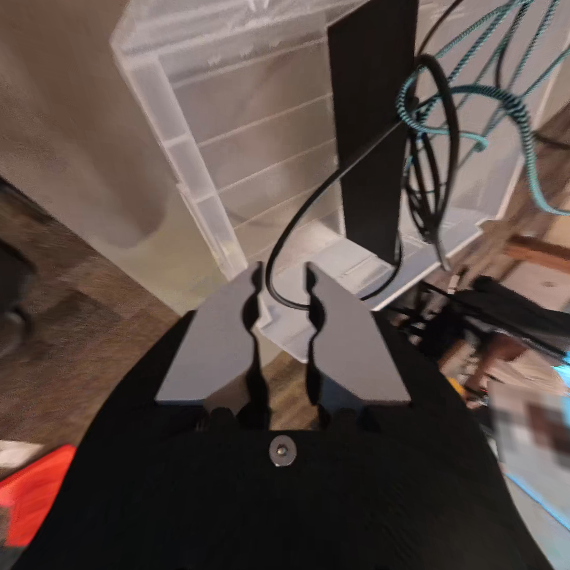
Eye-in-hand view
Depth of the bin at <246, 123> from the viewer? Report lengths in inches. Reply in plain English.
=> About 7.3 inches from the camera.
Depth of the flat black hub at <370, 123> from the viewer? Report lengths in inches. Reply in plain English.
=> About 7.4 inches from the camera.
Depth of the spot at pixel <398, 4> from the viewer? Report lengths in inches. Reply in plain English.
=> About 5.3 inches from the camera.
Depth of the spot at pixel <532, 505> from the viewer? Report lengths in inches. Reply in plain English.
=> About 172.4 inches from the camera.
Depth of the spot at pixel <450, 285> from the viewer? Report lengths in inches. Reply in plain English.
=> About 100.0 inches from the camera.
